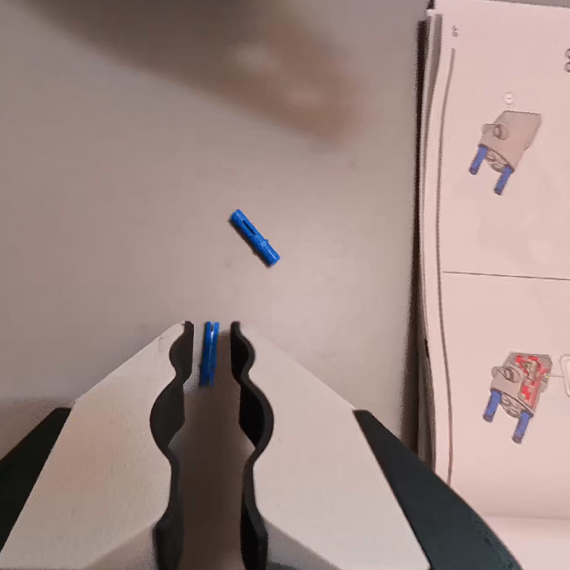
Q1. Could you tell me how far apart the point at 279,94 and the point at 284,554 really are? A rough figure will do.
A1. Best guess: 6 inches.

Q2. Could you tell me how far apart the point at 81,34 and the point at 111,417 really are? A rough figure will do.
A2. Best guess: 6 inches.

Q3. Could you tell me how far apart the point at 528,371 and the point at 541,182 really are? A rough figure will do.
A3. Best guess: 3 inches.

